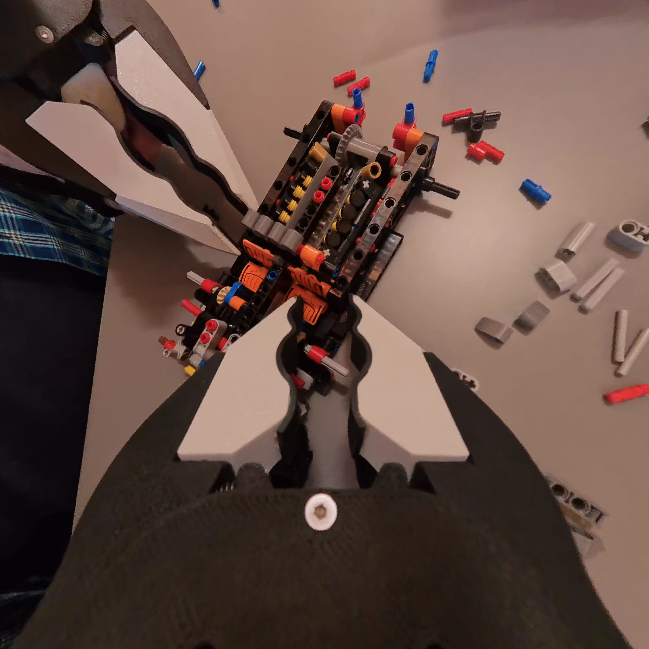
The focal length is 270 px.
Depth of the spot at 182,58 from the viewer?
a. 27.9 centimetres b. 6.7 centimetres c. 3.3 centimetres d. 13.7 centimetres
d
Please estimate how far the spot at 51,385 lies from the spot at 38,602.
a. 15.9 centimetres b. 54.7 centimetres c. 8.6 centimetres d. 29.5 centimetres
a
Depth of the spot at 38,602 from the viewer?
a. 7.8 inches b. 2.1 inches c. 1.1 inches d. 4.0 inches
a
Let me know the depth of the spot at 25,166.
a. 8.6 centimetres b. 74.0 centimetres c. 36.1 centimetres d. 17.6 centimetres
d
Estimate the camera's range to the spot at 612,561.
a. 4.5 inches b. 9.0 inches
a
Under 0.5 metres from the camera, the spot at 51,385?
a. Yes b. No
a
